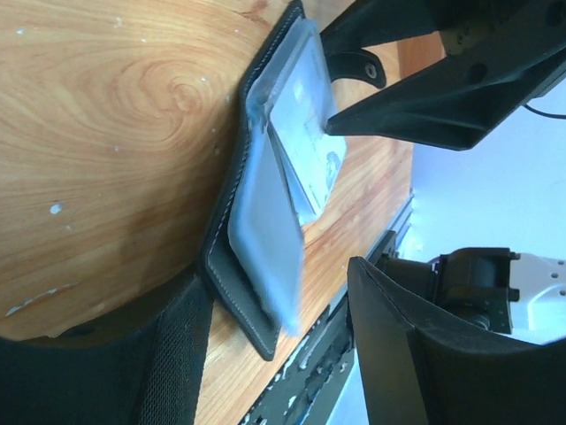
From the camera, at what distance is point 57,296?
101 millimetres

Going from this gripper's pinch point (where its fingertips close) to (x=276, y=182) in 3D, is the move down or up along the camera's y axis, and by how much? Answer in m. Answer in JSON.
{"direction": "up", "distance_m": 0.034}

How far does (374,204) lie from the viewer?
428 millimetres

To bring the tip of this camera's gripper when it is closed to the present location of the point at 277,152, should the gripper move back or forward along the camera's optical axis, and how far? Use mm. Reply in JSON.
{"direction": "forward", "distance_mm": 27}

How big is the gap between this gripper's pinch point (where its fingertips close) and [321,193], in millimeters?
81

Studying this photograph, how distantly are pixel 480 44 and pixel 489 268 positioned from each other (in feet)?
0.969

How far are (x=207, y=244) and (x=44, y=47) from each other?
7.3 cm

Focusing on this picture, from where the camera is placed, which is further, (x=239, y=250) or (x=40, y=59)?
(x=239, y=250)

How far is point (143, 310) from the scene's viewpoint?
91 millimetres

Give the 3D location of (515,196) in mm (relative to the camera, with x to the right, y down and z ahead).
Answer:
(401, -28, 650)

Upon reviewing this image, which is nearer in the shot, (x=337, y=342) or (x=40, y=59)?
(x=40, y=59)

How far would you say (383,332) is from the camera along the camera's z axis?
0.100m

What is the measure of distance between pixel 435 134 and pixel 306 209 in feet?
0.269

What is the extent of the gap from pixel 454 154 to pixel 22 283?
0.700 meters

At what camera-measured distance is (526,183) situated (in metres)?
0.638

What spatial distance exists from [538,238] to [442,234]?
0.156 m

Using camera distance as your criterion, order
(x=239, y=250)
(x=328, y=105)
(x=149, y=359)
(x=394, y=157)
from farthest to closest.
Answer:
(x=394, y=157) → (x=328, y=105) → (x=239, y=250) → (x=149, y=359)

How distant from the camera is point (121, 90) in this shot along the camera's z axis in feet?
0.366

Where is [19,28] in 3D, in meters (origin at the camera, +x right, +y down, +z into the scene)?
(-0.059, -0.041, 0.086)

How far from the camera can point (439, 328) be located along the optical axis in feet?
0.266

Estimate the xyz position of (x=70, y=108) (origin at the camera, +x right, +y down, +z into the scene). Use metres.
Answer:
(-0.055, -0.027, 0.098)

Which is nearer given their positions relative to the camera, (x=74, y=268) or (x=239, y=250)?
(x=74, y=268)

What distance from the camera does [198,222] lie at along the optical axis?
5.97 inches

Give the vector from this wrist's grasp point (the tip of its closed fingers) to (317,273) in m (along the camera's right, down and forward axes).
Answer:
(0.024, 0.025, 0.136)

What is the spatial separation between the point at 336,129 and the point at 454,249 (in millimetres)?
605

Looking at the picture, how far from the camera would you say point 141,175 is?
122 mm

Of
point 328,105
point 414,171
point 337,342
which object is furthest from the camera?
point 414,171
